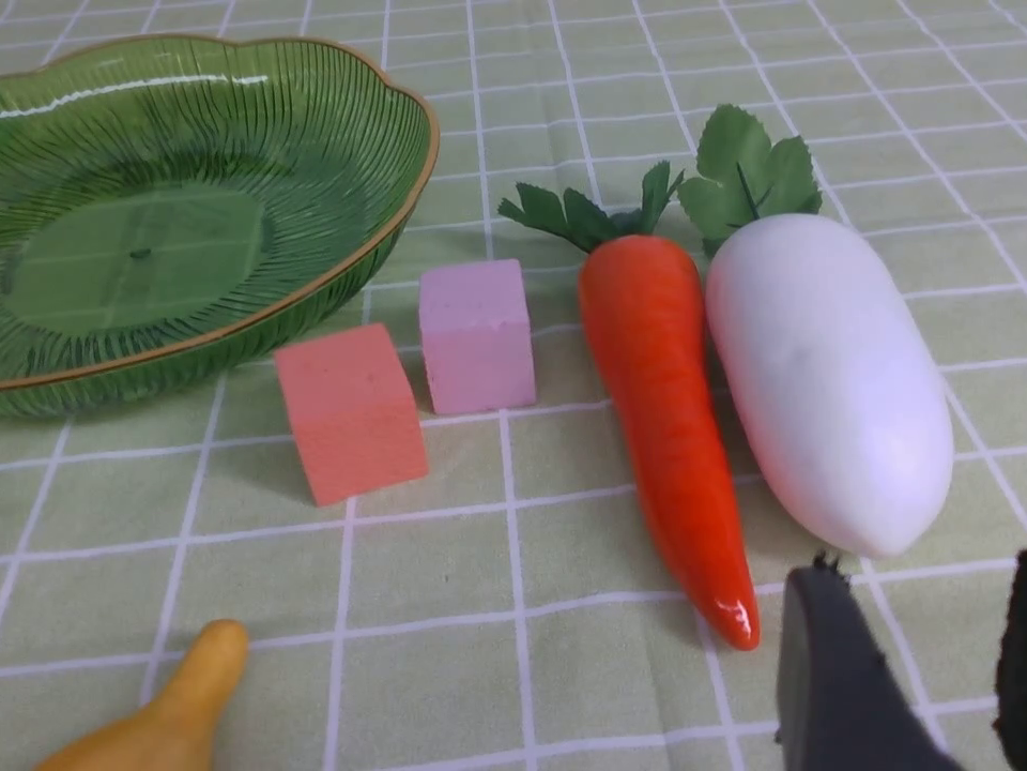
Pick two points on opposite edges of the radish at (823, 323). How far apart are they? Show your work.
Actual span ≈ 6.0 cm
Edge pixels: (725, 371), (896, 289)
Apparent span = √((896 - 725)² + (371 - 289)²) = 190 px
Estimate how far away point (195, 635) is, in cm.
27.9
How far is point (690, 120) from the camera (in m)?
0.490
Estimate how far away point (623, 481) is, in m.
0.315
